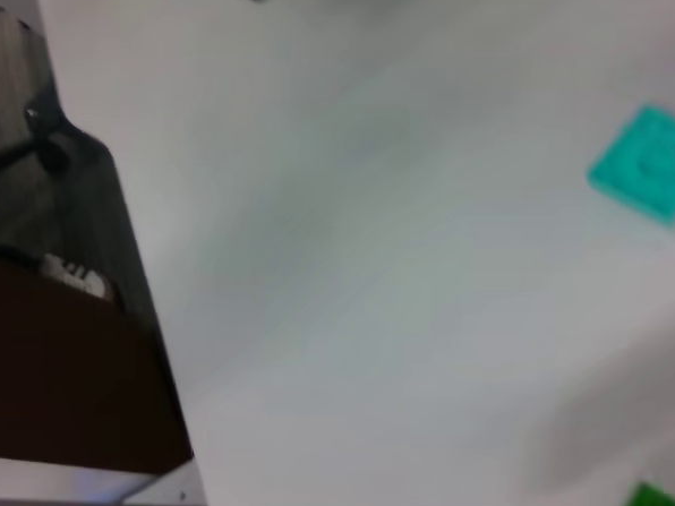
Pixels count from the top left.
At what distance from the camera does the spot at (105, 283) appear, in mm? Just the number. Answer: 1332
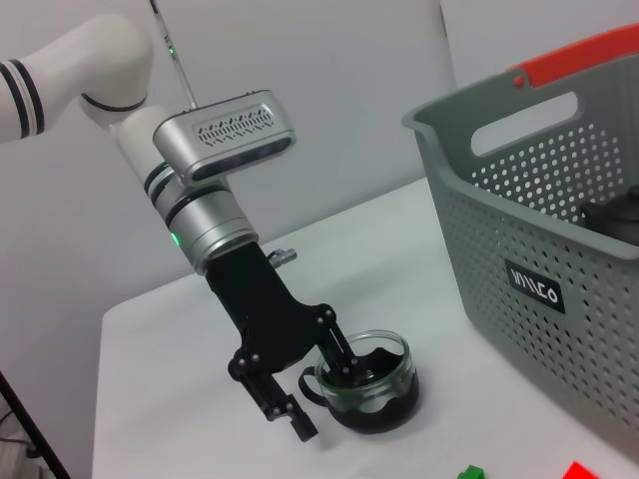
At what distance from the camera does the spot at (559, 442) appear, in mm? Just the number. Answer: 397
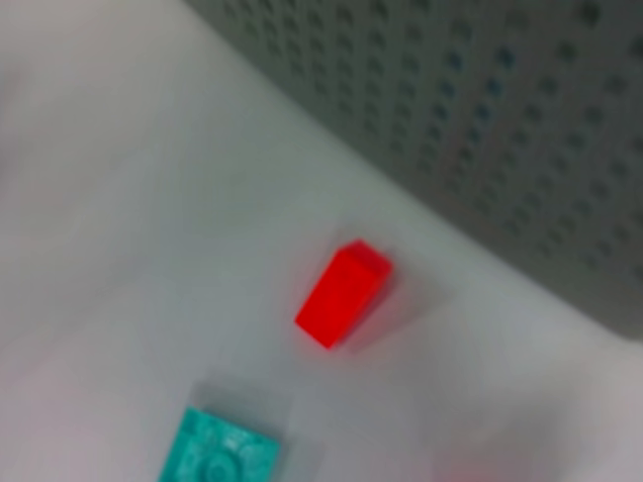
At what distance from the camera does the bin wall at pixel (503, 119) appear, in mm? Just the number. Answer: 127
